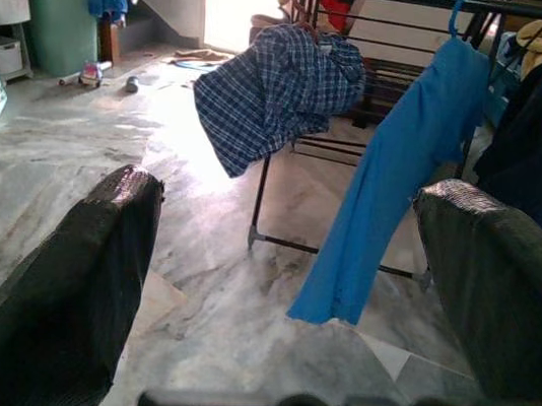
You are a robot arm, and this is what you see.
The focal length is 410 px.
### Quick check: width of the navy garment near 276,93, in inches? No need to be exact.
7 inches

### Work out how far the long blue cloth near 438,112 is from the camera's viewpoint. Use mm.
650 millimetres

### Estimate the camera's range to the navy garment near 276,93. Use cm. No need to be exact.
67 centimetres

